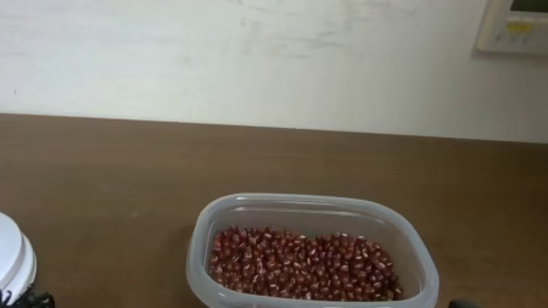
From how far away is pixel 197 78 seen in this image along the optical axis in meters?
0.591

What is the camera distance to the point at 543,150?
0.640 meters

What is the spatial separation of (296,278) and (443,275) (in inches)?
6.22

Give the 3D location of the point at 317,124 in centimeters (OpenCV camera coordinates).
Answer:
(6.7, -4.6, 63.5)

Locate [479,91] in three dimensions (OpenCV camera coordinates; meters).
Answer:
(0.312, -0.094, 0.622)

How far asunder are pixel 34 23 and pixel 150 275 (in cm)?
42.8

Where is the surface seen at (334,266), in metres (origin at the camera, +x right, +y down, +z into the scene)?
(0.045, 0.084, 0.296)

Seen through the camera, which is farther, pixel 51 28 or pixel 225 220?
pixel 51 28

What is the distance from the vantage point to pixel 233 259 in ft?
0.923

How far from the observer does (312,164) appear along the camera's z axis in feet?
1.742

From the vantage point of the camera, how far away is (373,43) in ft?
1.903

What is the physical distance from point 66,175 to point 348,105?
0.410m

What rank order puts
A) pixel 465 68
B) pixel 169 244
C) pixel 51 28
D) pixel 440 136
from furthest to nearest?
pixel 440 136
pixel 465 68
pixel 51 28
pixel 169 244

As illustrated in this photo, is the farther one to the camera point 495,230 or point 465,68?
point 465,68

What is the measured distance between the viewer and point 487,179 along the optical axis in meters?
0.539

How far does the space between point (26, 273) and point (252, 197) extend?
7.14 inches

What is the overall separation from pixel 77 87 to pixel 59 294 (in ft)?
1.251

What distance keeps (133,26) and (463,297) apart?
0.515 meters

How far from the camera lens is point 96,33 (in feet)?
1.817

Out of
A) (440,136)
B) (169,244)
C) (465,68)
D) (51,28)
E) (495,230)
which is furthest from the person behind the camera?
(440,136)

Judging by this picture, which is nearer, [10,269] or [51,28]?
[10,269]

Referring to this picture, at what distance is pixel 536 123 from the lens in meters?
0.653

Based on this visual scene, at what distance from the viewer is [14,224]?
0.307m
